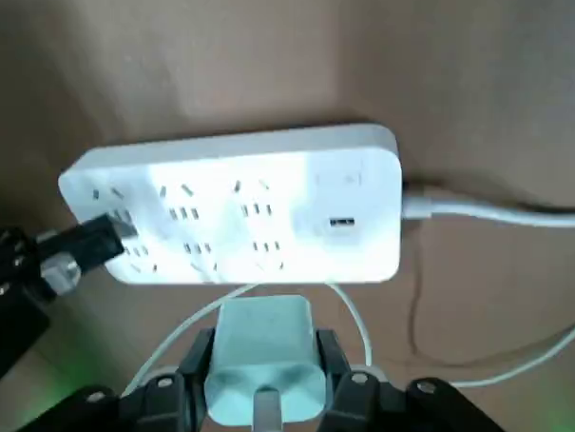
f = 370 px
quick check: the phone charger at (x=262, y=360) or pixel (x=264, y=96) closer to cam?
The phone charger at (x=262, y=360).
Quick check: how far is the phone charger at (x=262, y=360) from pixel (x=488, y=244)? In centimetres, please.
16.7 centimeters.
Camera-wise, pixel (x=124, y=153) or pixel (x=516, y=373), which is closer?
Pixel (x=124, y=153).
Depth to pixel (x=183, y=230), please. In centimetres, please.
20.8 centimeters.
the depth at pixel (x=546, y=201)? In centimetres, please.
20.3 centimeters.
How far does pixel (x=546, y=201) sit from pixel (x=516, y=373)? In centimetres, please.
17.6 centimeters.
